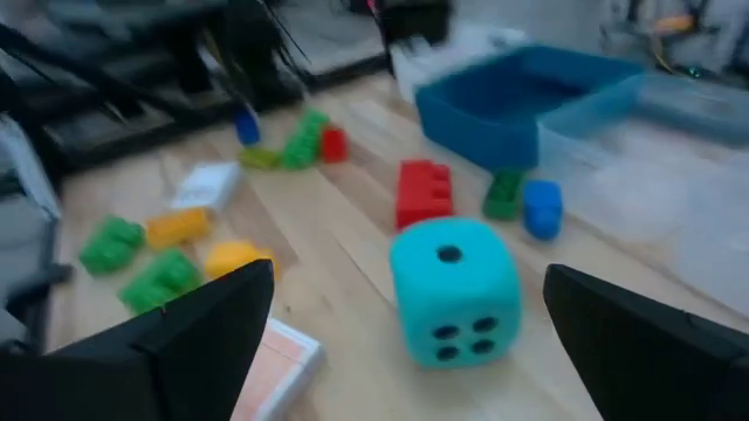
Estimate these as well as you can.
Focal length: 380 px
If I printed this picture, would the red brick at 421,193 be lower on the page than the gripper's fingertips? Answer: No.
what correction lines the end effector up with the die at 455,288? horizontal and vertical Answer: Right 39mm, down 71mm.
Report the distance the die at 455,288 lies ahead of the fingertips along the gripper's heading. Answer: 109mm.
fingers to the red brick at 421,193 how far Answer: 295mm.
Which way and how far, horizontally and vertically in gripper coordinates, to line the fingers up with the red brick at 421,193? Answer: Right 37mm, down 66mm.
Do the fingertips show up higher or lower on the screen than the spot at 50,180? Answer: Lower.
